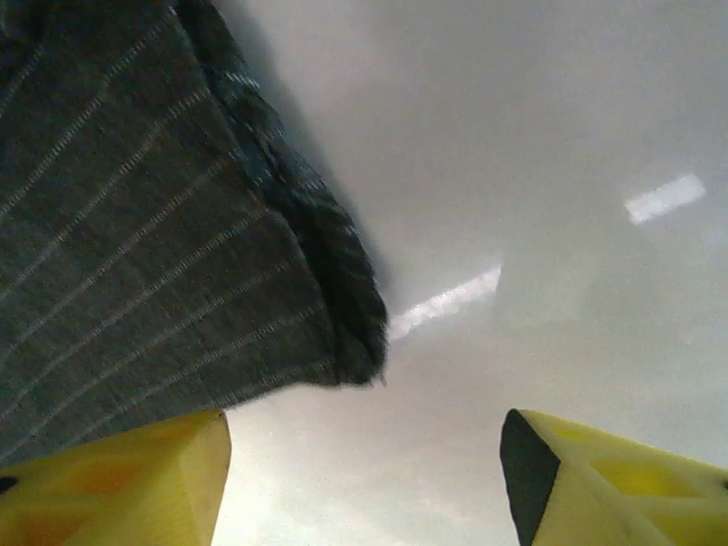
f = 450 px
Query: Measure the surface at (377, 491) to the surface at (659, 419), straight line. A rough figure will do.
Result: I'd say 84 mm.
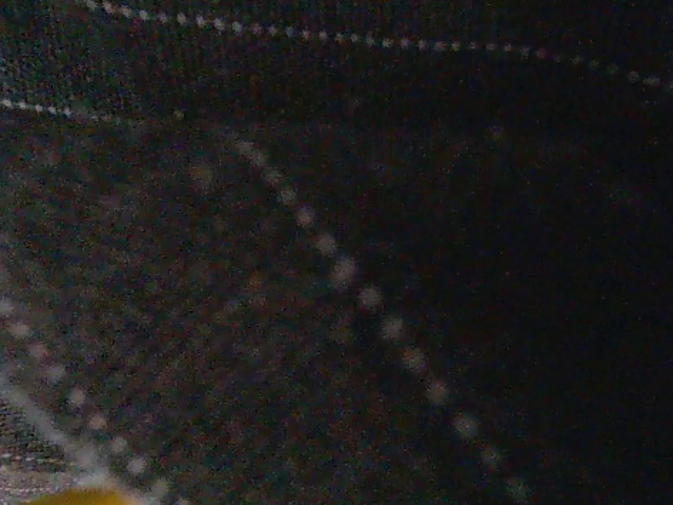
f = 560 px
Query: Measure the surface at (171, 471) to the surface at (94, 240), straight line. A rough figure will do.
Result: I'd say 29 mm.
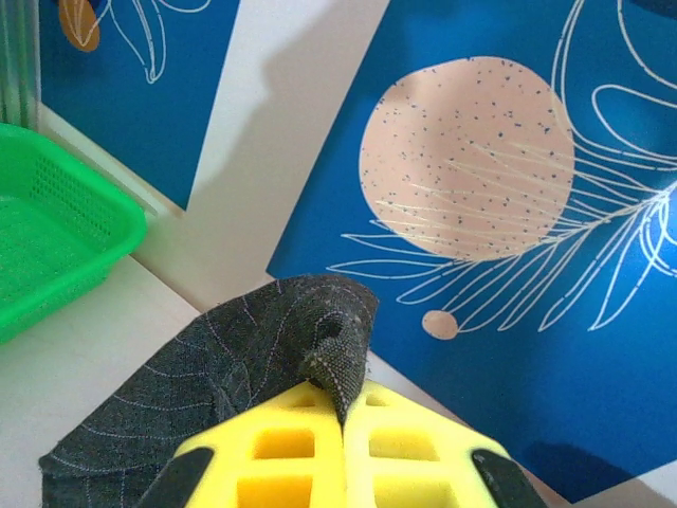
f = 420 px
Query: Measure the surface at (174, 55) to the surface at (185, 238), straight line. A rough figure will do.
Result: I'd say 213 mm.
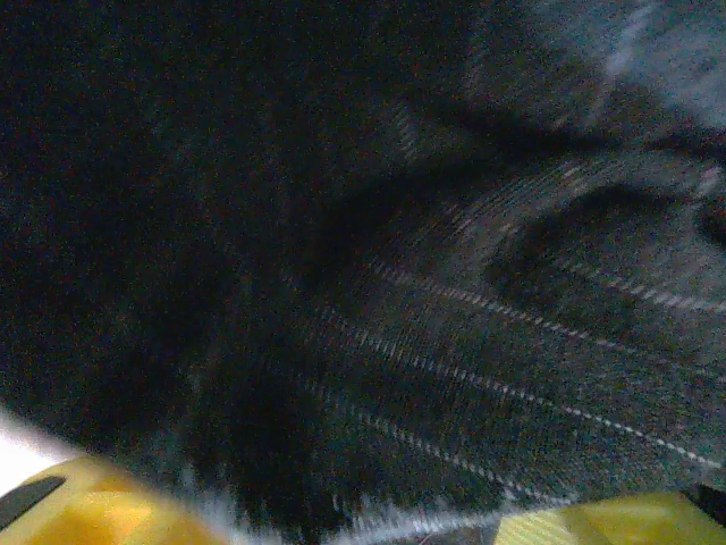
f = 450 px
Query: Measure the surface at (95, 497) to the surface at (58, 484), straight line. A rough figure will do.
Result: I'd say 7 mm.
